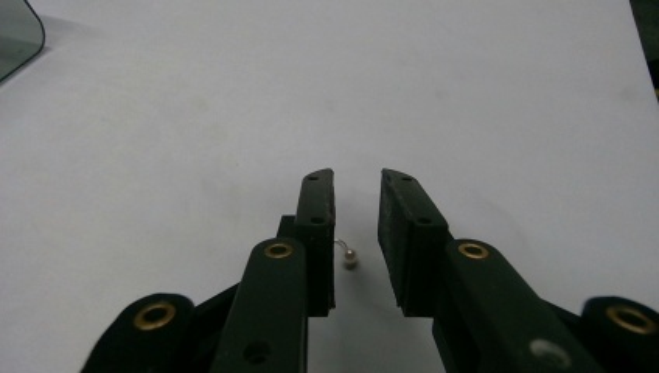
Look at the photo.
Is pixel <165, 171> more in the foreground than the tiny pearl earring near <350, 258>? Answer yes or no.
No.
How much distance lies between the tiny pearl earring near <350, 258> and pixel <271, 78>, point to point?
A straight line from the tiny pearl earring near <350, 258> to pixel <271, 78> would be 10.9 cm long.
Could you tell me how far apart pixel <376, 143> and pixel <591, 223> really are?
The vector from pixel <376, 143> to pixel <591, 223> has a length of 8.8 cm.
Is pixel <271, 78> further away from the camera than pixel <636, 275>? Answer yes or no.
Yes.
Which has the larger depth value, pixel <201, 182> or pixel <122, 101>?
From the camera's viewpoint, the farther of pixel <201, 182> and pixel <122, 101> is pixel <122, 101>.
How far off is pixel <591, 223> from whoever took this picture?
In camera coordinates, pixel <591, 223> has a depth of 12.7 cm.
